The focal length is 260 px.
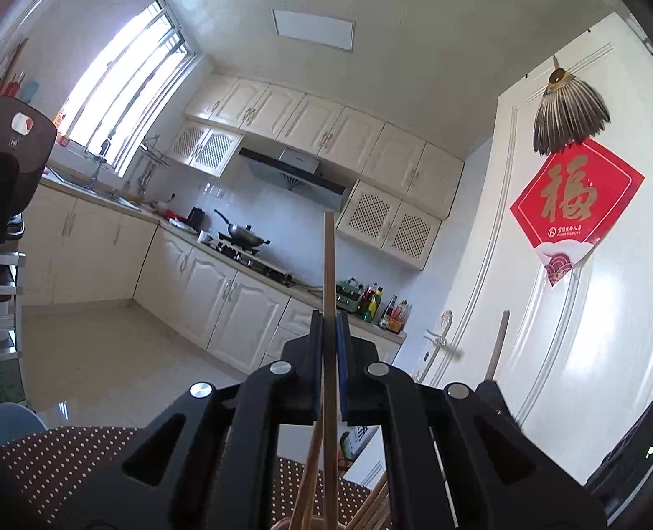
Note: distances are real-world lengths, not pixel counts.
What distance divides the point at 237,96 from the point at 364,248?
1.78 m

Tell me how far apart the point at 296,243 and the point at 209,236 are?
72.9cm

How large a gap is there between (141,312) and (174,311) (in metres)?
0.37

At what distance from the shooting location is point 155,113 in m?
1.58

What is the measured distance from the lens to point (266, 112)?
1.85 m

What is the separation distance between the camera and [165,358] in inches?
53.72

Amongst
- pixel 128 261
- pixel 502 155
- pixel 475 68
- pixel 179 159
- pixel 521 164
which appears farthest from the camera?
pixel 179 159

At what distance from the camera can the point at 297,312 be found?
1.63 metres

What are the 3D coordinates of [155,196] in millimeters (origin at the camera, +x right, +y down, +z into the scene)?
(-1691, -655, 2090)

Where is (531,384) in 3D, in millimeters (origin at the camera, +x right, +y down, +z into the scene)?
(371, 225, 324)

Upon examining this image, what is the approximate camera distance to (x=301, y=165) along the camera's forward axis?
6.161 ft

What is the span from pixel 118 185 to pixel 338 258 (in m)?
2.01

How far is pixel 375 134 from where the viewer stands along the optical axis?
71.97 inches

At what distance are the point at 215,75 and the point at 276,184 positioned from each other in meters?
1.36

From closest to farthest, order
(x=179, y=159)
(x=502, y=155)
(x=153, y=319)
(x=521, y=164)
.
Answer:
(x=521, y=164) < (x=502, y=155) < (x=153, y=319) < (x=179, y=159)

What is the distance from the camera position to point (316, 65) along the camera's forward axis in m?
1.49

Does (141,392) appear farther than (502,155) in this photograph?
Yes

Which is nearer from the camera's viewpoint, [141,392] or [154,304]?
[141,392]

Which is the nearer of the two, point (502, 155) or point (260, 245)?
point (502, 155)

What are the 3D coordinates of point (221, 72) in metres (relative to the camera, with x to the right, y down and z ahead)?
(-1.046, -1.881, 1.876)

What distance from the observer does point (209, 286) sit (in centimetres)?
164.7

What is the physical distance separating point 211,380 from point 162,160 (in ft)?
6.47

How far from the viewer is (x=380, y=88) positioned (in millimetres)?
1497
